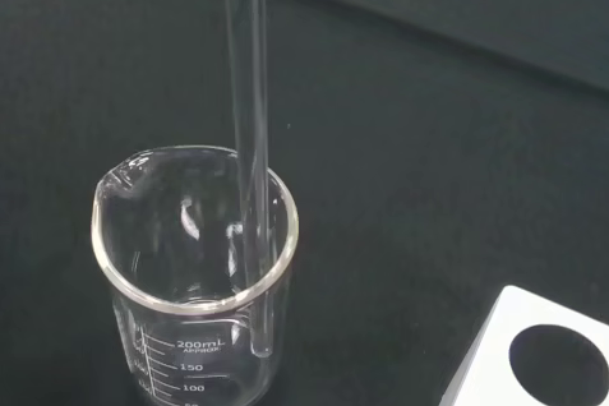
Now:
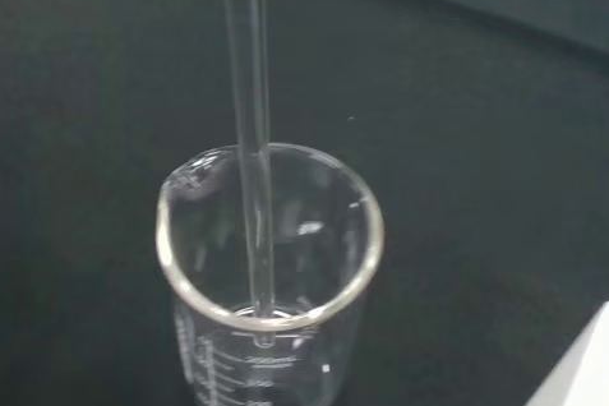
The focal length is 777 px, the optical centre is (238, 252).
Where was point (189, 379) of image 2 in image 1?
[131, 368]
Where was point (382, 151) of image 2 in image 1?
[318, 154]
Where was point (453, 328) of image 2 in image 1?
[381, 319]
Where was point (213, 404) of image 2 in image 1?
[152, 390]
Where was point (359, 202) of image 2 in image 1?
[280, 198]
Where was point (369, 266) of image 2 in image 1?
[287, 254]
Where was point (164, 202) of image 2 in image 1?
[97, 200]
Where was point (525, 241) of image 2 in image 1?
[449, 238]
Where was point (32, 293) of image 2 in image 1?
out of view
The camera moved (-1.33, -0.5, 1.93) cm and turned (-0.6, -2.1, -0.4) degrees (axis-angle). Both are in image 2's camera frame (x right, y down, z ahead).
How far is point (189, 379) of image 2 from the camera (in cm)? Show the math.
Match in image 1: (131, 368)
Lens distortion: small
Without the rotation = (131, 368) rotated by (0.6, 2.1, 0.4) degrees = (159, 359)
Parallax in x = 159 - 189 = -30 px
Pixels from centre = 159 - 238 = -79 px
Depth = (focal length · move right - pixels from centre · move ahead) / parallax = (777 · (-1.33) - (-79) · 1.93) / (-30) = (-1033.41 - (-152.47)) / (-30) = -880.94 / (-30) = 29.4 cm
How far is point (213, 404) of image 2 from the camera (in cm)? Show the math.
Match in image 1: (152, 390)
Lens distortion: small
Without the rotation = (152, 390) rotated by (0.6, 2.1, 0.4) degrees = (180, 381)
Parallax in x = 180 - 213 = -33 px
Pixels from centre = 180 - 238 = -58 px
Depth = (focal length · move right - pixels from centre · move ahead) / parallax = (777 · (-1.33) - (-58) · 1.93) / (-33) = (-1033.41 - (-111.94)) / (-33) = -921.47 / (-33) = 27.9 cm
